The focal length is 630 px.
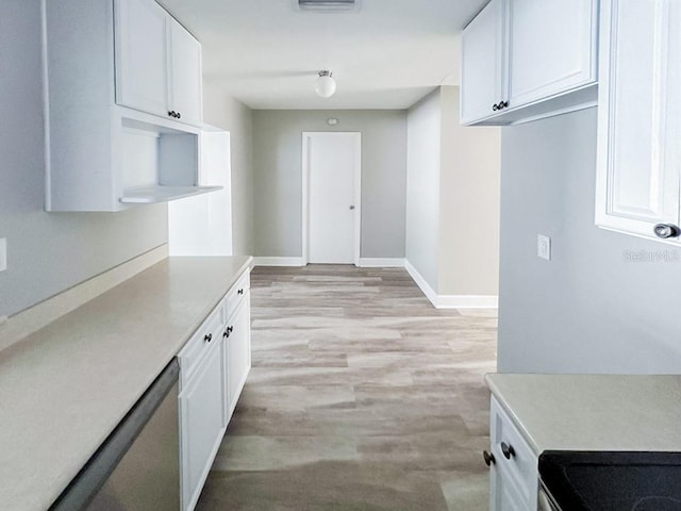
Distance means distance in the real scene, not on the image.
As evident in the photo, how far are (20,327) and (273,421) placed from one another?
173 centimetres

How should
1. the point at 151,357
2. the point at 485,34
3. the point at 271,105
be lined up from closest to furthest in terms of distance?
the point at 151,357, the point at 485,34, the point at 271,105

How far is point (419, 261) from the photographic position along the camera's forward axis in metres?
7.87

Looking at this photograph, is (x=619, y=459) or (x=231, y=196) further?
(x=231, y=196)

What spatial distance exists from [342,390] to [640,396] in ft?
8.59

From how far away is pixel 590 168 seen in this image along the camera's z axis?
2.48 metres

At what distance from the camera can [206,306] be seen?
2.71 metres

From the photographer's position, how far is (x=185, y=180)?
3.86m

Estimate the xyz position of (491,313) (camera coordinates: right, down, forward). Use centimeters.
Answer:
(153, 59, 634)

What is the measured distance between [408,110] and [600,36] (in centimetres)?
738

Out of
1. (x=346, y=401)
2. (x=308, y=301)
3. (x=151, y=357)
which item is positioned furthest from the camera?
(x=308, y=301)

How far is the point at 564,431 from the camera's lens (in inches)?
56.3

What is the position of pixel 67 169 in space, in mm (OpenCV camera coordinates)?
(-1064, -334, 2438)

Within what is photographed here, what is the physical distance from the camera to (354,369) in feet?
14.8

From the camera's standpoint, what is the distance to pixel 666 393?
65.5 inches

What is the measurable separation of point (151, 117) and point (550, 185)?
6.19 ft

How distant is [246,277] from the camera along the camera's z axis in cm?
394

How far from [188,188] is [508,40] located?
6.00ft

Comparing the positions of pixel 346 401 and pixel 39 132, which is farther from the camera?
pixel 346 401

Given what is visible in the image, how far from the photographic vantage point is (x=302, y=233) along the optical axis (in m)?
9.27

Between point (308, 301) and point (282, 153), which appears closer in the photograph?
point (308, 301)

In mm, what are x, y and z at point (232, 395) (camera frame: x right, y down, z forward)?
(-587, 760, 3398)

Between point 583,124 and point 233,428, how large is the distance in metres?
2.37
